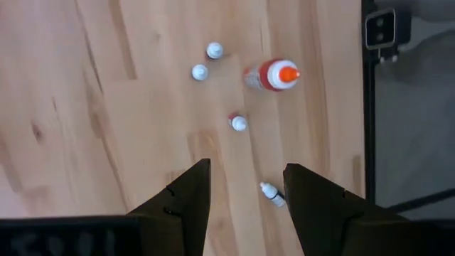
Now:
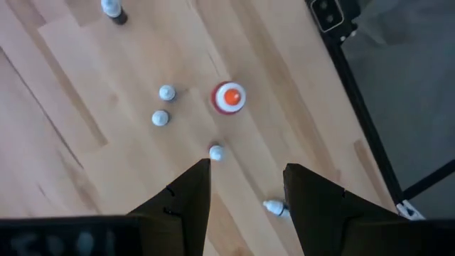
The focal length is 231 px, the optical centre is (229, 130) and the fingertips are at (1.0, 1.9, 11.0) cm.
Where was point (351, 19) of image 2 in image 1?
[398, 44]
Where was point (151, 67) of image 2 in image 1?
[204, 20]
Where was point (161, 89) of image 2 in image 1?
[211, 45]
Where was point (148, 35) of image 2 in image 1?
out of view
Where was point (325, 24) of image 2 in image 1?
[372, 40]
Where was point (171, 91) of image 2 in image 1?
[221, 51]
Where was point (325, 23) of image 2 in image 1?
[372, 39]
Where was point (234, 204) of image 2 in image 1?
[234, 176]
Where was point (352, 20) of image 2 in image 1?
[399, 44]
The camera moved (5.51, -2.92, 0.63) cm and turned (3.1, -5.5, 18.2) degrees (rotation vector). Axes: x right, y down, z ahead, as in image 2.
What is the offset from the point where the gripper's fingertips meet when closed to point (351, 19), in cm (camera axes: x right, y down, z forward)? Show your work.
Match in image 1: (398, 44)
Lens distortion: small
Without the rotation = (398, 44) rotated by (-3.1, 5.5, -18.2) degrees = (393, -2)
Parallax in x = 393 - 351 = 42 px
Pixels from centre = 393 - 229 = 164 px
Depth = (focal length * move right - pixels from centre * move ahead) / parallax = (231 * 5.51 - 164 * 0.63) / 42 = (1272.81 - 103.32) / 42 = 1169.49 / 42 = 27.8 cm
Right of the camera ~ 14.8 cm
Down from the camera ~ -13.6 cm
From the fingertips = (right, down, depth) - fingertips = (14.8, -13.6, 27.8) - (1.0, 1.9, 11.0) = (13.8, -15.5, 16.8) cm
Between the fingers? no
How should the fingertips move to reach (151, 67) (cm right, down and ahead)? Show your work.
Match in image 1: (204, 20)
Lens distortion: small
Without the rotation = (204, 20) rotated by (-3.1, 5.5, -18.2) degrees = (196, 45)
Parallax in x = 196 - 151 = 45 px
Pixels from centre = 196 - 229 = -33 px
Depth = (focal length * move right - pixels from centre * move ahead) / parallax = (231 * 5.51 - (-33) * 0.63) / 45 = (1272.81 - (-20.79)) / 45 = 1293.6 / 45 = 28.7 cm
Right of the camera = (x - centre x) * depth / focal length = (151 - 229) * 28.7 / 231 = -9.7 cm
Down from the camera = (y - centre y) * depth / focal length = (67 - 130) * 28.7 / 231 = -7.8 cm
From the fingertips = (right, down, depth) - fingertips = (-9.7, -7.8, 28.7) - (1.0, 1.9, 11.0) = (-10.7, -9.7, 17.7) cm
Between the fingers? no
